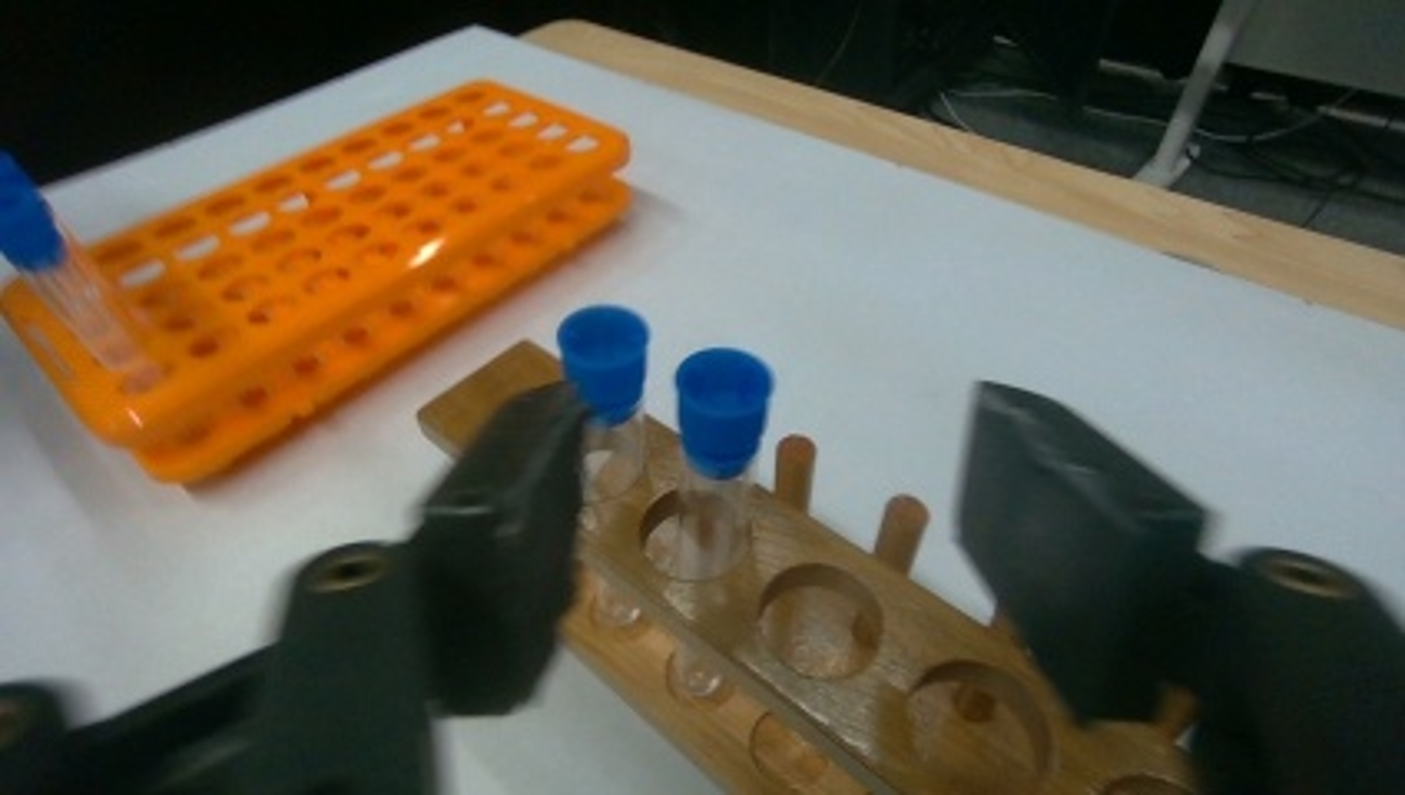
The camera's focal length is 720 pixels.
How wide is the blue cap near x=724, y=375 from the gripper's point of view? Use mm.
13 mm.
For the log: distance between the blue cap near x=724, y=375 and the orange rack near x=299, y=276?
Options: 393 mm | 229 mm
229 mm
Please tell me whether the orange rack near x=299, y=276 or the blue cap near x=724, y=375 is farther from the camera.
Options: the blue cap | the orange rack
the orange rack
